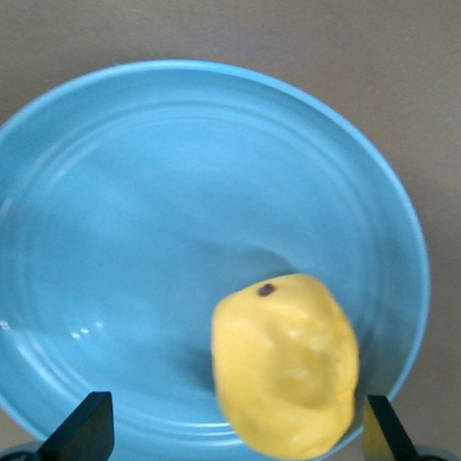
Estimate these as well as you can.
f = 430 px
- What distance is there between the yellow potato seen at column 285, row 367 and the blue plate seen at column 81, row 257?
- 99 mm
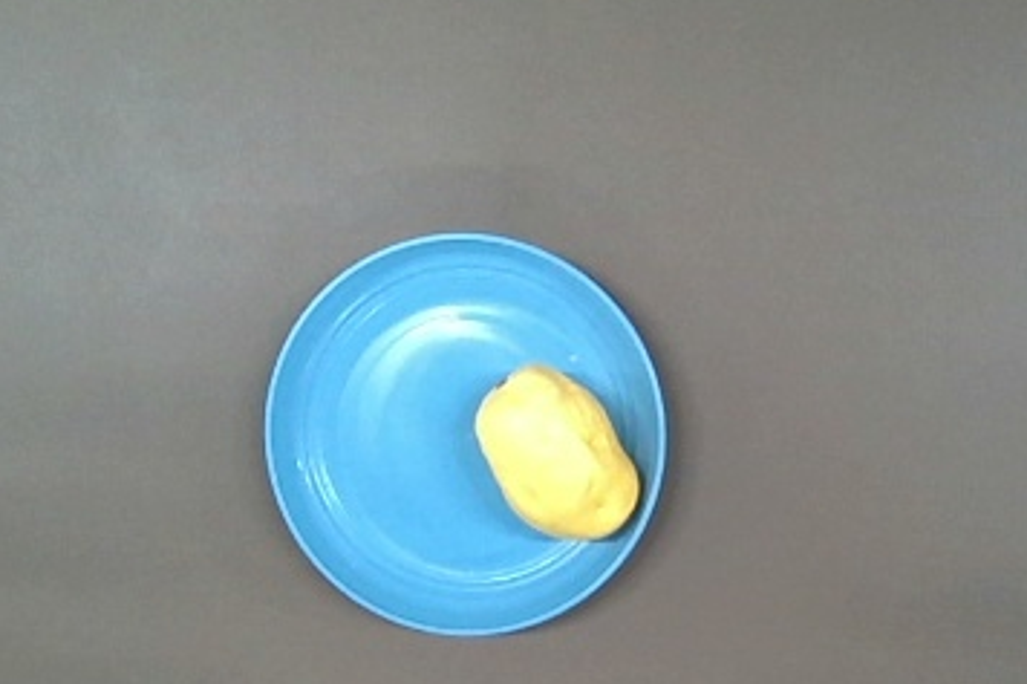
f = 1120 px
- What distance is there between the potato seen at column 561, row 448 and the blue plate seen at column 379, row 448?
- 104 mm
